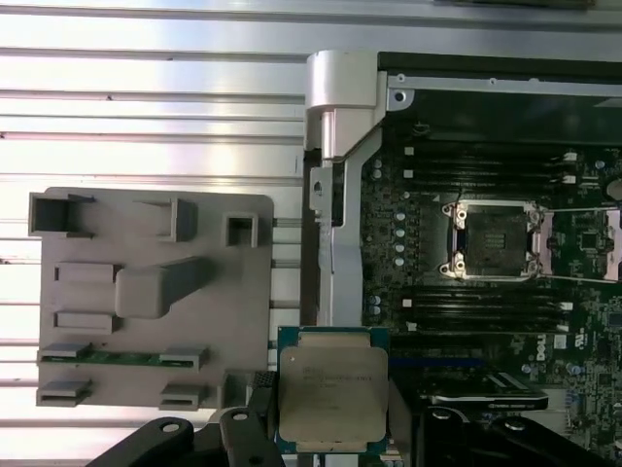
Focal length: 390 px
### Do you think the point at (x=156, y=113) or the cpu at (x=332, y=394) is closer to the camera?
the cpu at (x=332, y=394)

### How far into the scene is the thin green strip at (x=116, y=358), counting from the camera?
around 35.5 cm

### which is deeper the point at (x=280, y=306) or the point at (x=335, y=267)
the point at (x=280, y=306)

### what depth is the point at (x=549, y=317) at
around 35.7 cm

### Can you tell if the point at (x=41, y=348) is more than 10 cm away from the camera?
yes

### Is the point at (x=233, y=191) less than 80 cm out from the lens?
yes

